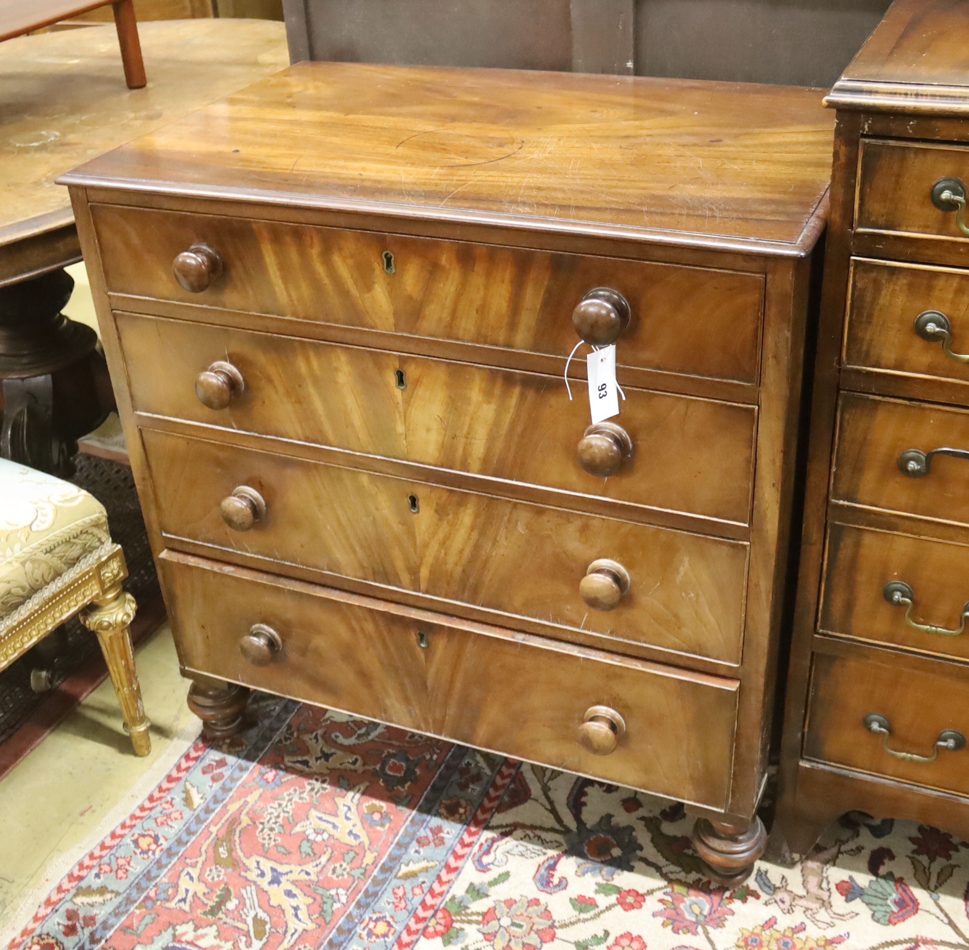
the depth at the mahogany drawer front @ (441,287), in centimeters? 209.3 cm
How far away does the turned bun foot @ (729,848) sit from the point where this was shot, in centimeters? 236.9 cm
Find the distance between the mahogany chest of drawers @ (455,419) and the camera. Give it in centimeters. 217.9 cm
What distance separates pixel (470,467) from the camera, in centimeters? 220.7 cm
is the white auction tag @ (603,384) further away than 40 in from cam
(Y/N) Y
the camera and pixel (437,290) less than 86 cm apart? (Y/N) N
